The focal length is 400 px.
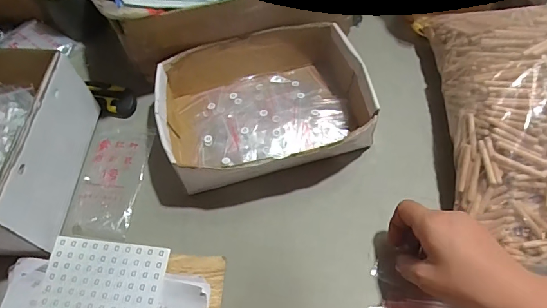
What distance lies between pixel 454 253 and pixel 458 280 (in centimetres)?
2.1

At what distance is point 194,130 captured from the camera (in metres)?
0.509

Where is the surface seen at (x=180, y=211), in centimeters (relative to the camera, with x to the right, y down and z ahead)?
(-10.6, 6.5, 45.5)

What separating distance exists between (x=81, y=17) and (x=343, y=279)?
1.650 ft

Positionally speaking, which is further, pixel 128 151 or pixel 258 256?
pixel 128 151

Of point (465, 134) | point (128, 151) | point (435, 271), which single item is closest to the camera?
point (435, 271)

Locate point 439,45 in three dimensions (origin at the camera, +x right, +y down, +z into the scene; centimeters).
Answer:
(21.9, -14.3, 52.5)

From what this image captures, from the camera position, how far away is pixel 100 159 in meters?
0.484

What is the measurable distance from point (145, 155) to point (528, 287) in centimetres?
40.9

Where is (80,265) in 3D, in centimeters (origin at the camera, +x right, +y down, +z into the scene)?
(-19.9, 11.6, 41.2)

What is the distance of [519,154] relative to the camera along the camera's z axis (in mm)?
394

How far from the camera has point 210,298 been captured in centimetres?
39.8

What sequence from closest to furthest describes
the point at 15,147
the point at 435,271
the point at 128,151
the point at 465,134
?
the point at 435,271, the point at 15,147, the point at 465,134, the point at 128,151

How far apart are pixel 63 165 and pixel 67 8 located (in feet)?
0.875

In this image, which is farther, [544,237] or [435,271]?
[544,237]

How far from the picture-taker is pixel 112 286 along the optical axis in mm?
402

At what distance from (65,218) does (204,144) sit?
0.590 ft

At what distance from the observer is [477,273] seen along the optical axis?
1.003 ft

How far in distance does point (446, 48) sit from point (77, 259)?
499 mm

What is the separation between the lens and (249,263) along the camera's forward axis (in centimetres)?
42.0

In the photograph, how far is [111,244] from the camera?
0.419 metres

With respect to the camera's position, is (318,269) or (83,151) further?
(83,151)

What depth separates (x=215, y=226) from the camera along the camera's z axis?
17.24 inches
